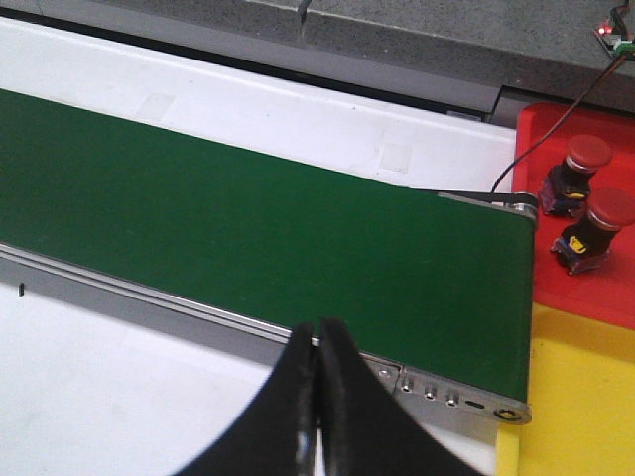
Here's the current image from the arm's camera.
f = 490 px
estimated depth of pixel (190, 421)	0.347 m
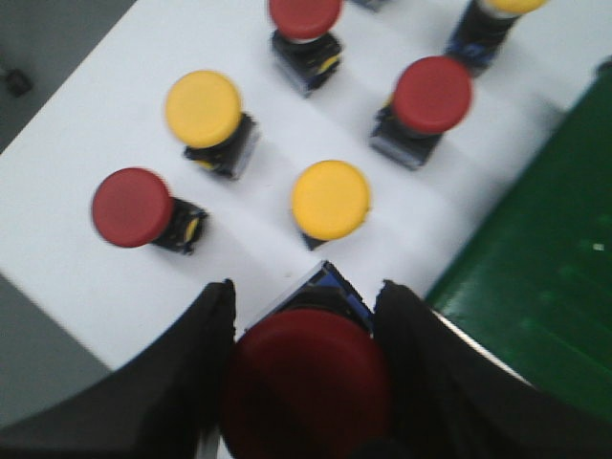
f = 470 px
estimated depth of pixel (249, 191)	0.298 m
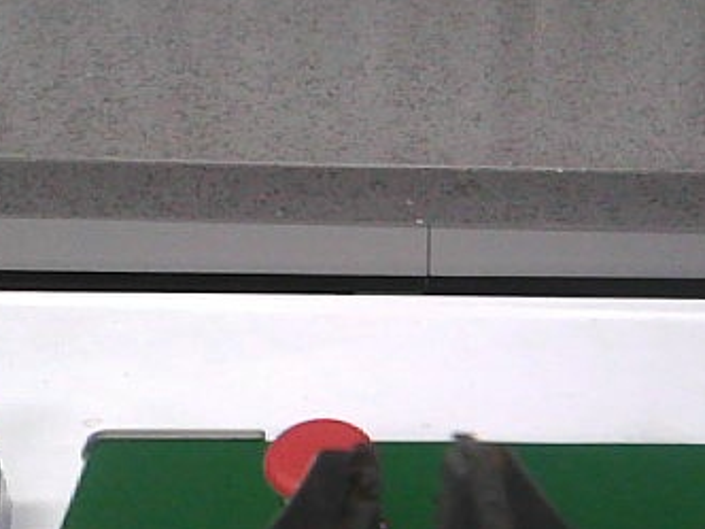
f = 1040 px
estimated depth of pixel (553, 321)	0.631 m
